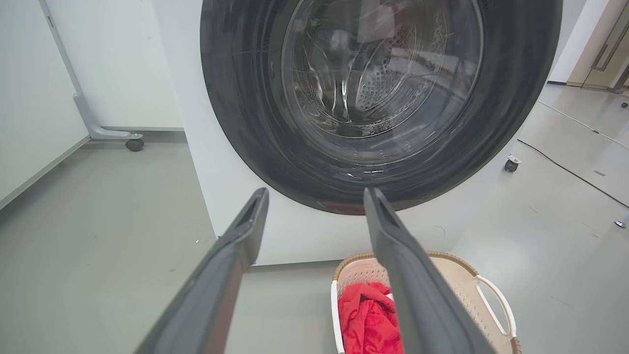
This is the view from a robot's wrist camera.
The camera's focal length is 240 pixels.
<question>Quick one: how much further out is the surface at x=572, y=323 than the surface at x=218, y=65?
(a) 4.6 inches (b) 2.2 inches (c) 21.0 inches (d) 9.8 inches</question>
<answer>(d) 9.8 inches</answer>
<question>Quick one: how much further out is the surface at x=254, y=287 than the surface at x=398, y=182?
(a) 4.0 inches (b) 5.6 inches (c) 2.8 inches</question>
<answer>(b) 5.6 inches</answer>
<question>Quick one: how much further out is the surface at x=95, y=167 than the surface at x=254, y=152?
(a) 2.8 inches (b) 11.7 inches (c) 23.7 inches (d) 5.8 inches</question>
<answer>(c) 23.7 inches</answer>
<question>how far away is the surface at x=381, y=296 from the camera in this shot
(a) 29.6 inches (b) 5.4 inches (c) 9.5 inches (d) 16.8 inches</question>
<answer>(d) 16.8 inches</answer>
